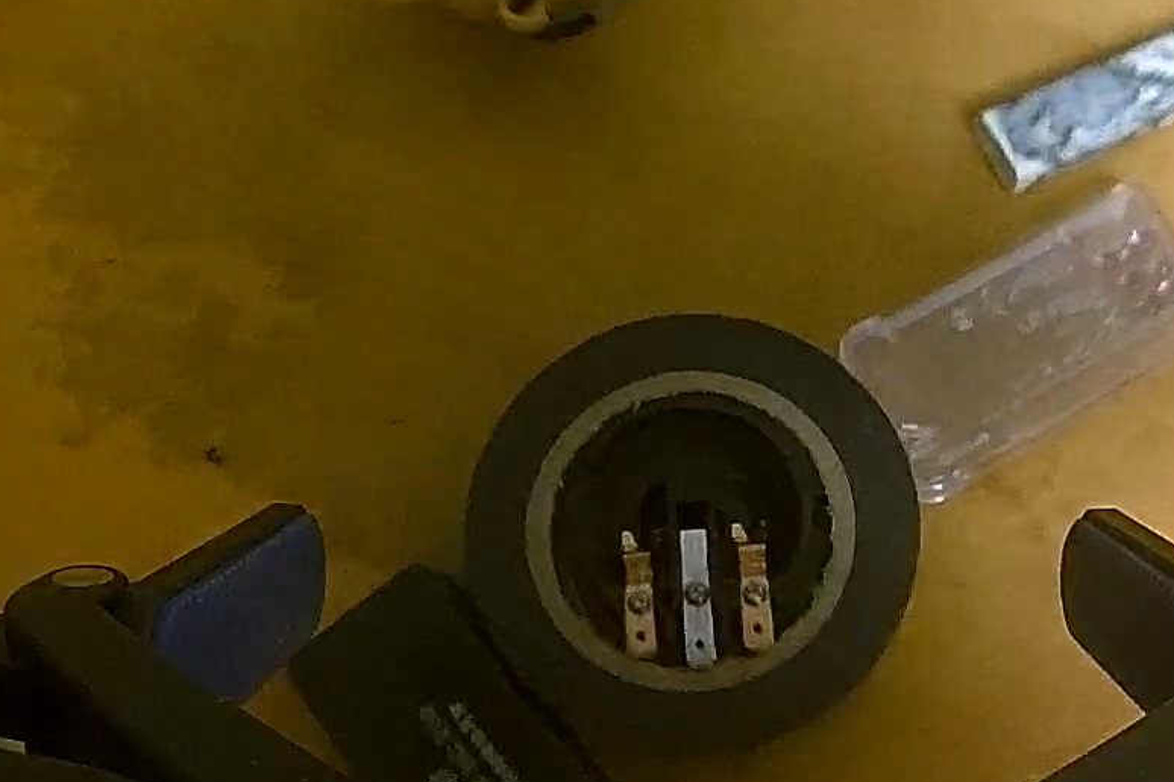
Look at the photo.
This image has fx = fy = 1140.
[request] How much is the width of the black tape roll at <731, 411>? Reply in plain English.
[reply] The width of the black tape roll at <731, 411> is 72 mm.
